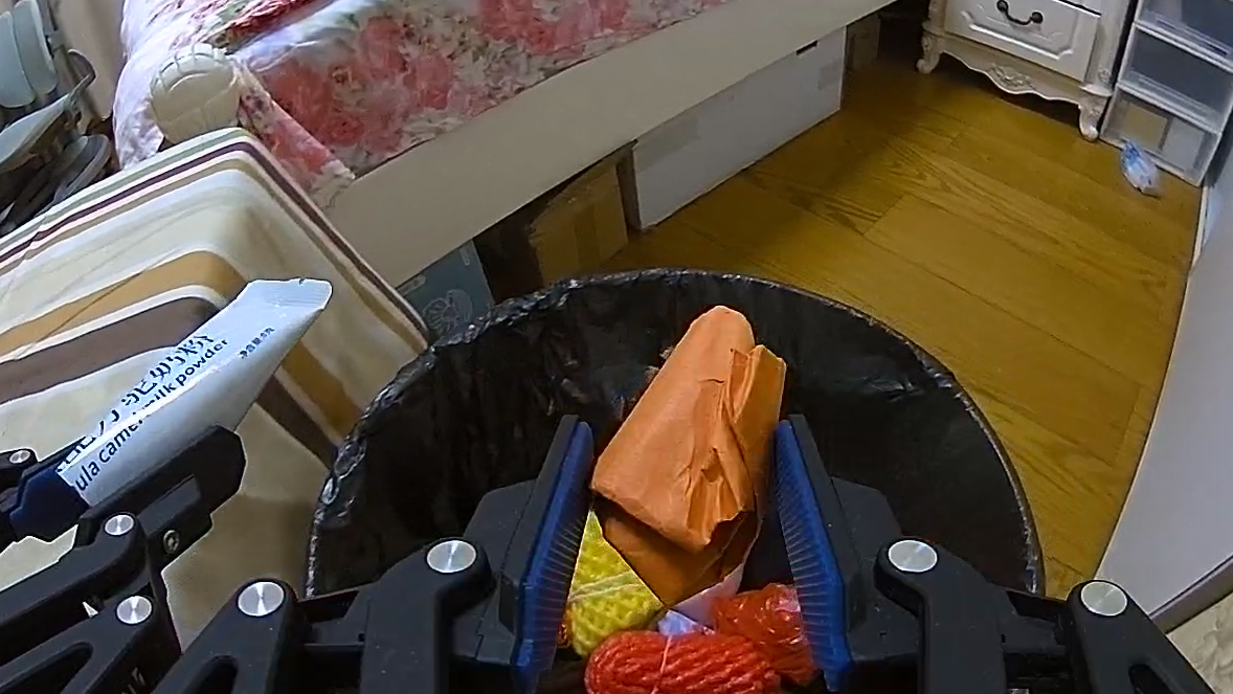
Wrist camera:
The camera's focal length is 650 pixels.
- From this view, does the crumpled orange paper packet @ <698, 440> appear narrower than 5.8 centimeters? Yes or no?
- yes
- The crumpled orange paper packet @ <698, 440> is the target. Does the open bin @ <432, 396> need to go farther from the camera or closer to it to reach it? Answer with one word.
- closer
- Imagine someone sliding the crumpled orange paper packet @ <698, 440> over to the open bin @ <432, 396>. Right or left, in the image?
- left
